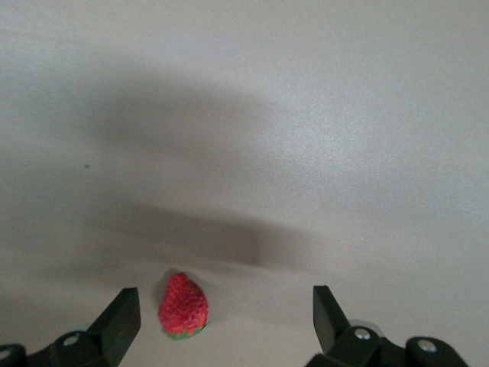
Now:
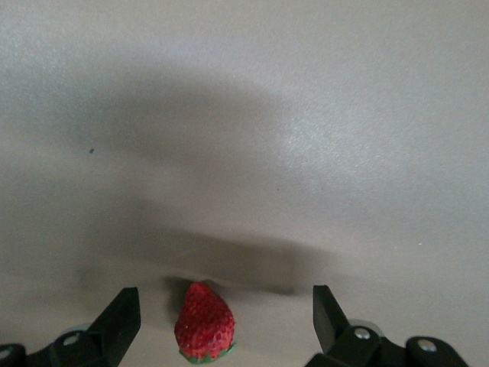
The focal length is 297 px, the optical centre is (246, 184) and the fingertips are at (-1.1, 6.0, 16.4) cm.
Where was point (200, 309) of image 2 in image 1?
[178, 295]
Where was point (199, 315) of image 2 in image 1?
[178, 299]
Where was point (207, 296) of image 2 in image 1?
[185, 284]
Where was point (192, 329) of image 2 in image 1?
[172, 310]
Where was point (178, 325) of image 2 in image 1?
[161, 307]
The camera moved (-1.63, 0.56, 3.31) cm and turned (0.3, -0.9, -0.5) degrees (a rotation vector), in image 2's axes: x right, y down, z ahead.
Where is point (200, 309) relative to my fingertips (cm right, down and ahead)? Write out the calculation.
Match in image 1: (178, 295)
Lens distortion: small
Without the rotation = (178, 295) rotated by (-0.3, 0.9, 0.5) degrees = (182, 296)
Shift in x = 182 − 200 = -18 px
Pixels from centre = 182 − 246 = -64 px
Depth = (focal length × move right − pixels from centre × move ahead) ÷ shift = (297 × (-1.63) − (-64) × 3.31) ÷ (-18) = (-484.11 − (-211.84)) ÷ (-18) = -272.27 ÷ (-18) = 15.1 cm
Right of the camera = (x − centre x) × depth ÷ focal length = (200 − 246) × 15.1 ÷ 297 = -2.3 cm
Down from the camera = (y − centre y) × depth ÷ focal length = (309 − 184) × 15.1 ÷ 297 = 6.4 cm
Offset = (right, down, depth) − fingertips = (-2.3, 6.4, 15.1) − (-1.1, 6.0, 16.4) = (-1.2, 0.4, -1.3) cm
Between the fingers? yes
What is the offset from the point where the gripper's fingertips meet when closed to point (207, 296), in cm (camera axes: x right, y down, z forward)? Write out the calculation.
Match in image 1: (185, 284)
Lens distortion: small
Without the rotation = (185, 284) rotated by (-0.3, 0.9, 0.5) degrees = (189, 285)
Shift in x = 189 − 207 = -18 px
Pixels from centre = 189 − 246 = -57 px
Depth = (focal length × move right − pixels from centre × move ahead) ÷ shift = (297 × (-1.63) − (-57) × 3.31) ÷ (-18) = (-484.11 − (-188.67)) ÷ (-18) = -295.44 ÷ (-18) = 16.4 cm
Right of the camera = (x − centre x) × depth ÷ focal length = (207 − 246) × 16.4 ÷ 297 = -2.2 cm
Down from the camera = (y − centre y) × depth ÷ focal length = (296 − 184) × 16.4 ÷ 297 = 6.2 cm
Offset = (right, down, depth) − fingertips = (-2.2, 6.2, 16.4) − (-1.1, 6.0, 16.4) = (-1.1, 0.2, 0.0) cm
Between the fingers? yes
